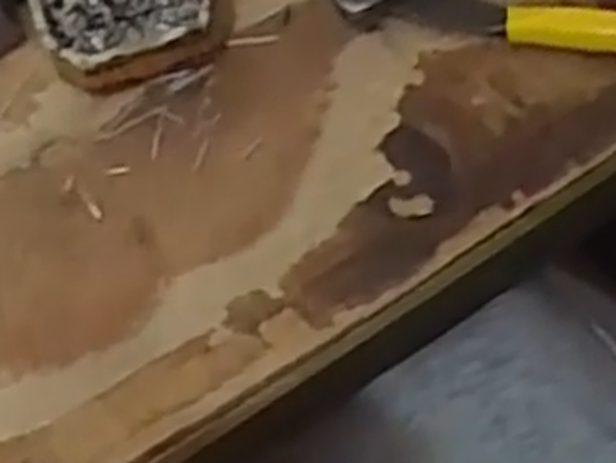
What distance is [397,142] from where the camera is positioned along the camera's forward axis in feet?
1.286

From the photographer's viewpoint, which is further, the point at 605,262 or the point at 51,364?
the point at 605,262

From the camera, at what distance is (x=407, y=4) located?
1.346 ft

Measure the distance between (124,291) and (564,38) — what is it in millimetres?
161

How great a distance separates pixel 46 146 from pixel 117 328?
0.072 metres

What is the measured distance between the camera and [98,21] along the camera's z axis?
0.417 meters

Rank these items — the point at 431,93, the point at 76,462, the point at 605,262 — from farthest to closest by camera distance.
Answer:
1. the point at 605,262
2. the point at 431,93
3. the point at 76,462

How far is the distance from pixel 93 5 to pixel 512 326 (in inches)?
6.92

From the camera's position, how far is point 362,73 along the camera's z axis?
1.333 ft

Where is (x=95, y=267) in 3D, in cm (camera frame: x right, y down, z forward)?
(-6.7, 1.2, 39.3)

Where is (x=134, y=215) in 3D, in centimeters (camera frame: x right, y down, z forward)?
(-5.6, -0.5, 39.9)

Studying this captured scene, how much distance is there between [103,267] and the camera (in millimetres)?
392

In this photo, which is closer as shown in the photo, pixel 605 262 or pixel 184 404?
pixel 184 404

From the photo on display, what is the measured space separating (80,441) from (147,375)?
0.091 ft

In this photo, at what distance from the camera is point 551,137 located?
38.3 cm

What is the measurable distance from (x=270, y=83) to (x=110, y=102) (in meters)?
0.054

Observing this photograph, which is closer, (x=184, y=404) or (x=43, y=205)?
(x=184, y=404)

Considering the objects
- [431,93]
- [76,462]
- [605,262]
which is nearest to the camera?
[76,462]

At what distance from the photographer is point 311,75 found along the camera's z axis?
16.13 inches

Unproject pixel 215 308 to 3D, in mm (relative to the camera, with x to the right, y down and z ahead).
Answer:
(-28, 24, 378)

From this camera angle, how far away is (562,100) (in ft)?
1.276

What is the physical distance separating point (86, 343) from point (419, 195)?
113 millimetres

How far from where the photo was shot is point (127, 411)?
364 mm
